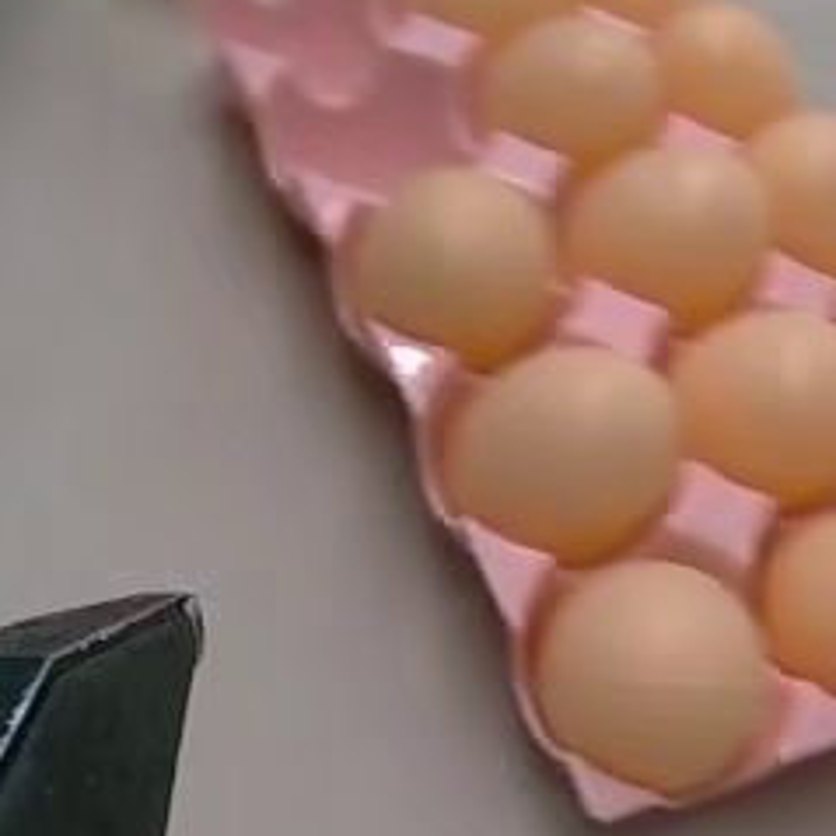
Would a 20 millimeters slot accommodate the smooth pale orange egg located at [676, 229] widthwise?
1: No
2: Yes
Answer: 1
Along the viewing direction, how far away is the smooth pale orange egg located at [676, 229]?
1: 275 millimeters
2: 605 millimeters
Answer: 1
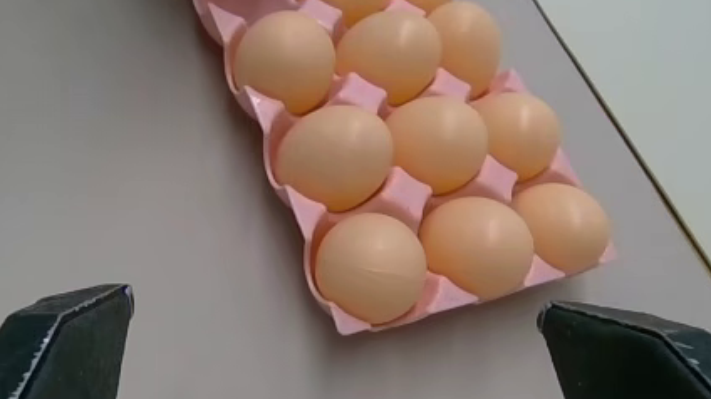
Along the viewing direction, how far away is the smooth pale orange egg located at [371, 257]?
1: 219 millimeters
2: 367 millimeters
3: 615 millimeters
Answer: 1
